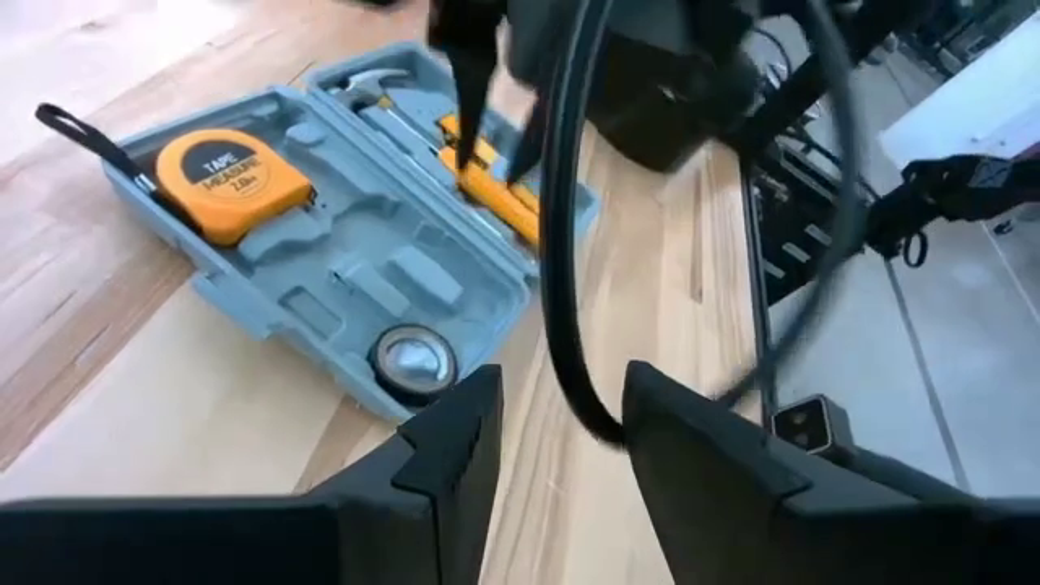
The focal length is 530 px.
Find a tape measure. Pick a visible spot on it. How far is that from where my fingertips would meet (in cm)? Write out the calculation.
Where the fingertips would meet: pixel (573, 389), depth ≈ 11.0 cm
Tape measure: pixel (233, 184), depth ≈ 26.4 cm
Forward = object depth - fingertip depth = 26.4 - 11.0 = 15.4 cm
Right of the fingertips ≈ -15.8 cm
Down from the fingertips ≈ -7.6 cm
Straight-line distance = sqrt(forward^2 + right^2 + down^2) = sqrt(15.4^2 + (-15.8)^2 + (-7.6)^2) = 23.3 cm
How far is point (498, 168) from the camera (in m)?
0.389
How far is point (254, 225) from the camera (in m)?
0.266
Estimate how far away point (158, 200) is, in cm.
24.7
